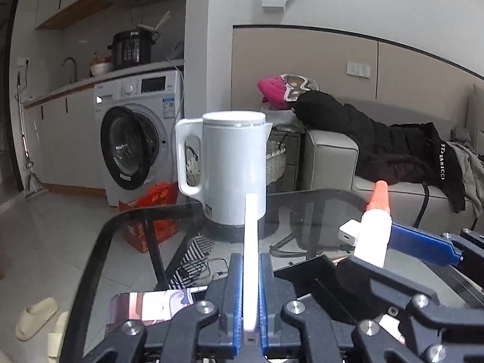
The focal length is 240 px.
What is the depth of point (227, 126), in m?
0.42
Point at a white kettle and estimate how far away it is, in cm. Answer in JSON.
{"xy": [234, 138], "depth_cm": 43.3}
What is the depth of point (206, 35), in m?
0.97
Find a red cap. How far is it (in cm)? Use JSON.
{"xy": [379, 201], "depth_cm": 13.9}
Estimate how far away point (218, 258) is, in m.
0.41
